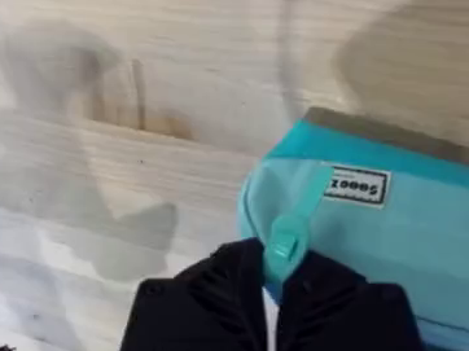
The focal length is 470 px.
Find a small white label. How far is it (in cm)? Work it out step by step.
Pixel: (358, 185)
Endpoints: (332, 180), (386, 190)
Apparent span = sqrt((386 - 332)**2 + (190 - 180)**2) = 55 px
Physical span ~ 2.5 cm
Depth = focal length * physical span / apparent span = 470 * 2.5 / 55 = 21.4 cm
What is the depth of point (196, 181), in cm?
32.1
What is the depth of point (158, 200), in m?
0.34
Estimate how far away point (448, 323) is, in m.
0.20
